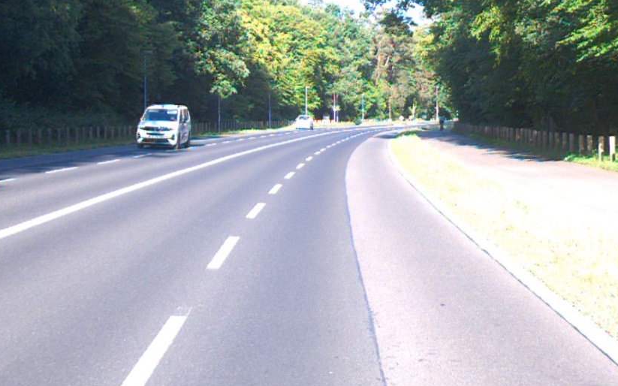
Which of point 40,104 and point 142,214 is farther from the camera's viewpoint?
point 40,104

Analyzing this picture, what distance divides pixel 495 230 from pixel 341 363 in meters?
8.88

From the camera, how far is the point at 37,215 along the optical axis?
17.4 meters

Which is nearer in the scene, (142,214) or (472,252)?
(472,252)

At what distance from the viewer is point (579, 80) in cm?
4486

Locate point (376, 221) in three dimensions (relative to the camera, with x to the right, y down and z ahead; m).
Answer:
(0.97, 0.39, 17.28)

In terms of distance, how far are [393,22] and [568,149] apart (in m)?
30.7

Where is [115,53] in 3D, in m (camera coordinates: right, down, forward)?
(-11.35, -7.82, 71.19)

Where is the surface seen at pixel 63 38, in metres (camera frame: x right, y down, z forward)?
(-12.23, -7.35, 60.49)

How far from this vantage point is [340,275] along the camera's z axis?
11582 mm

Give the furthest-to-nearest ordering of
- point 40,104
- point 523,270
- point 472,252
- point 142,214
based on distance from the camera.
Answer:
1. point 40,104
2. point 142,214
3. point 472,252
4. point 523,270

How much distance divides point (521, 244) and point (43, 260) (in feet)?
18.6

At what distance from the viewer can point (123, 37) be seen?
72.8 m

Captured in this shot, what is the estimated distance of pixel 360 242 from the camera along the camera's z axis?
14.5m

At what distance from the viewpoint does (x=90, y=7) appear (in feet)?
225

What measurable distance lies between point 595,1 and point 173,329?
24.6m

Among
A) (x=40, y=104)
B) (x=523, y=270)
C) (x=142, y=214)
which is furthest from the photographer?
(x=40, y=104)

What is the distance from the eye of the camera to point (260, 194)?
74.6ft

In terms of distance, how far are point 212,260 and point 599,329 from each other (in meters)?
4.66

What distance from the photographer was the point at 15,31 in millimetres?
50323

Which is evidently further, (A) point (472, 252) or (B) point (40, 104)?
(B) point (40, 104)

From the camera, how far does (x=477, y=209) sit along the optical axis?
19.6 meters

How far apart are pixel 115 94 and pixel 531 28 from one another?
121ft
